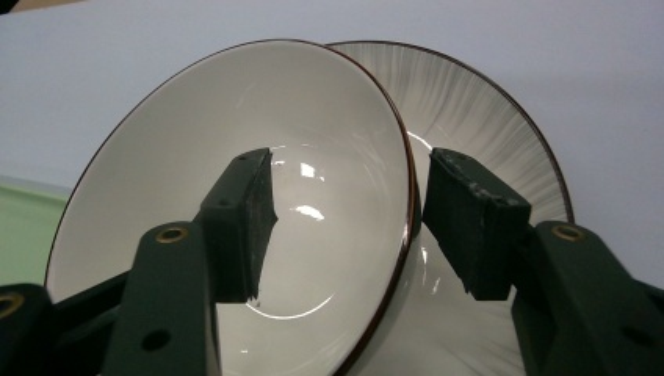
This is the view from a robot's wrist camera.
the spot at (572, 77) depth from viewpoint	15cm.
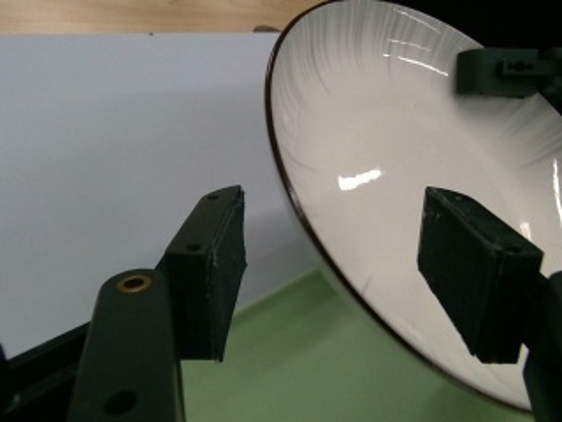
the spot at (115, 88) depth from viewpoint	26cm.
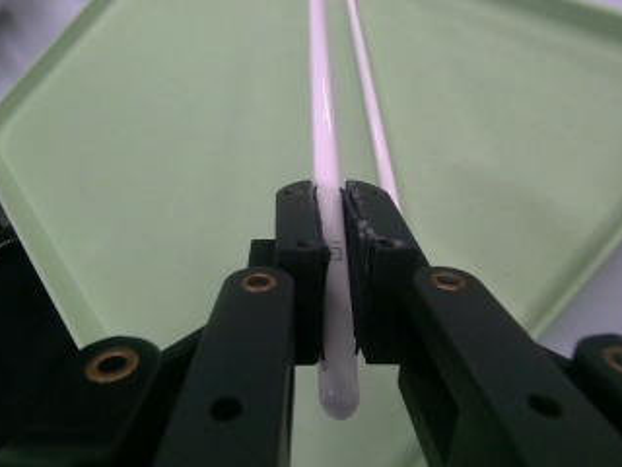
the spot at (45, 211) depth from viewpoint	27cm.
